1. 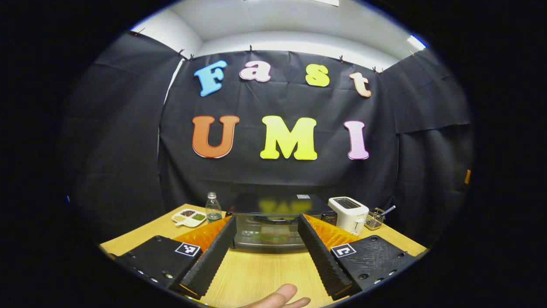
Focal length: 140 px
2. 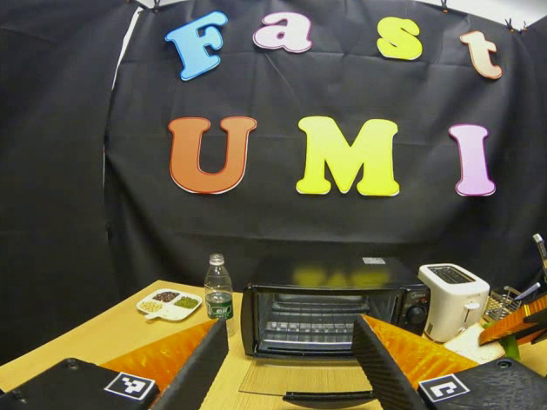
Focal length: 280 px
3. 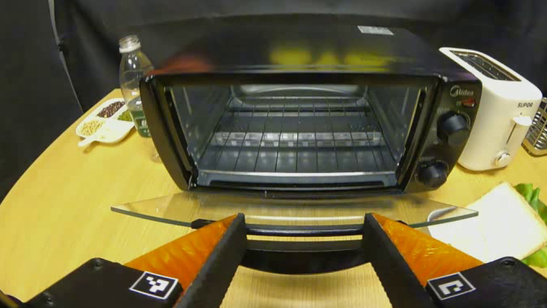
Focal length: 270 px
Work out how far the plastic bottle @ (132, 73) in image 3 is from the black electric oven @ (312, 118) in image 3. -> As the crow flies, the plastic bottle @ (132, 73) in image 3 to the black electric oven @ (312, 118) in image 3 is 10.6 inches.
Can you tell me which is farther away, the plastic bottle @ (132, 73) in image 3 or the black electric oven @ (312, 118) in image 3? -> From the camera's viewpoint, the farther of the plastic bottle @ (132, 73) in image 3 and the black electric oven @ (312, 118) in image 3 is the black electric oven.
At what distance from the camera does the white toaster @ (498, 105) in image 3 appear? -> From where the picture was taken, the white toaster @ (498, 105) in image 3 is about 8.8 inches away.
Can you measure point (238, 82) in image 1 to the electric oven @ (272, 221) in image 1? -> A string stretched from point (238, 82) in image 1 to the electric oven @ (272, 221) in image 1 would measure 38.4 inches.
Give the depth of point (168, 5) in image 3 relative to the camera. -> Measured from the camera, point (168, 5) in image 3 is 20.9 inches away.
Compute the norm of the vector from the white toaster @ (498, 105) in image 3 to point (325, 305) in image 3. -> Taking depth into account, the white toaster @ (498, 105) in image 3 and point (325, 305) in image 3 are 12.7 inches apart.
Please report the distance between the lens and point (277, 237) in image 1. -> Seen from the camera, point (277, 237) in image 1 lies at a depth of 13.6 inches.
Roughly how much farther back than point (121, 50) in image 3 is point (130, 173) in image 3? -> The extra depth of point (130, 173) in image 3 over point (121, 50) in image 3 is 3.8 inches.
